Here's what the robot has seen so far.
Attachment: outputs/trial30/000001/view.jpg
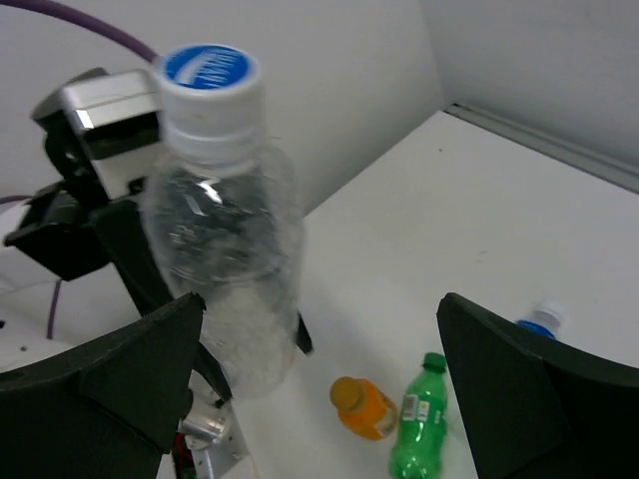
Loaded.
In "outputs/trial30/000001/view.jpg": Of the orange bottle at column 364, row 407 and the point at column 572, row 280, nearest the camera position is the orange bottle at column 364, row 407.
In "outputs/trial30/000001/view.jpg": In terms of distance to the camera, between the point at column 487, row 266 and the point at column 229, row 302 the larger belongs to the point at column 487, row 266.
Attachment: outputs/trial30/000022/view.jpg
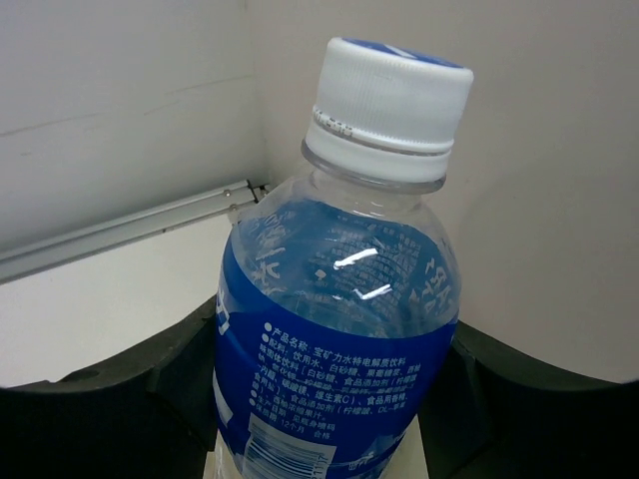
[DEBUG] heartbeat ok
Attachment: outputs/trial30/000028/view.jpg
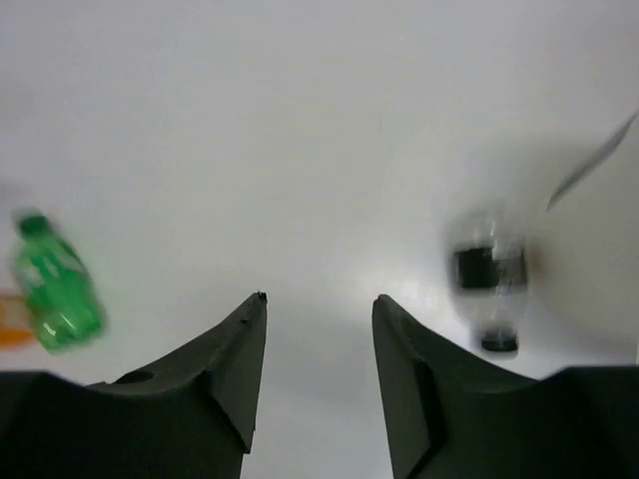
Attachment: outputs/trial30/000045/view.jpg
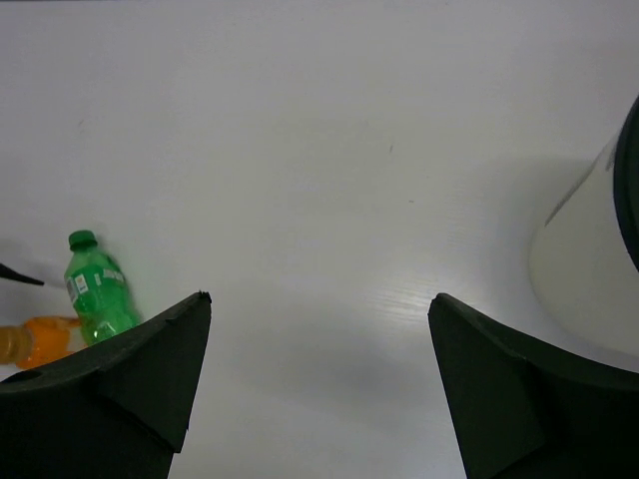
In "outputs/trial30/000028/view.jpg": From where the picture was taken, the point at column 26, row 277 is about 40.2 cm away.
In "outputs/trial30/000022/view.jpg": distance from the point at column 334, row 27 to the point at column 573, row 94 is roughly 20.1 cm
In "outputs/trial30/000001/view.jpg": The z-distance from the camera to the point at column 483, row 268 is 61.0 cm.
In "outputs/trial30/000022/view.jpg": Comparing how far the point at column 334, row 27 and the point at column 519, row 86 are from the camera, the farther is the point at column 334, row 27.
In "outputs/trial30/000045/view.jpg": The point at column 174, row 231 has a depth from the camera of 51.4 cm.
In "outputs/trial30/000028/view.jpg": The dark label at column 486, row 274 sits 35.2 cm from the camera.
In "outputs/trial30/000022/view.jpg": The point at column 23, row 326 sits 45.7 cm from the camera.
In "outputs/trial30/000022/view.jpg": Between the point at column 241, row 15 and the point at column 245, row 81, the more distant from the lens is the point at column 245, row 81.
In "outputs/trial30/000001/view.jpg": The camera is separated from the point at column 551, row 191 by 63.9 cm.
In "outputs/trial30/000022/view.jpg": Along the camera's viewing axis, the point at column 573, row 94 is 15.9 cm out.
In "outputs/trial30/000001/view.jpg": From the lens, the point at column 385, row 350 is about 59.8 cm away.
